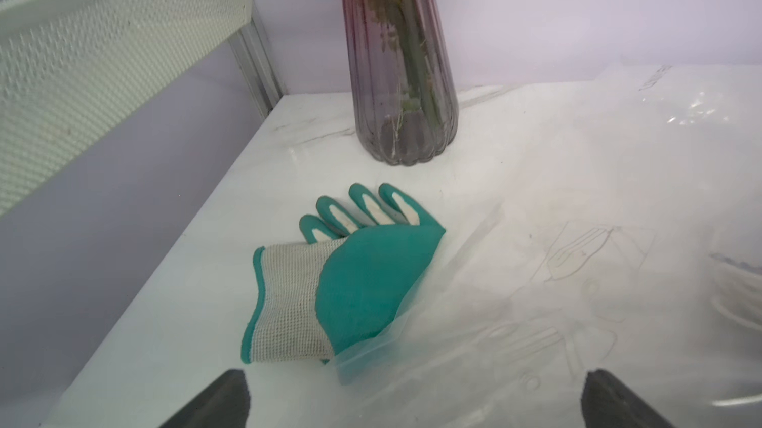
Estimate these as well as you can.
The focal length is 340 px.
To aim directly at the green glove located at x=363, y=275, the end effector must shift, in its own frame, down.
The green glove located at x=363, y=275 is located 5.4in from the end effector's fingertips.
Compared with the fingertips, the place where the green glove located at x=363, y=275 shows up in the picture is higher.
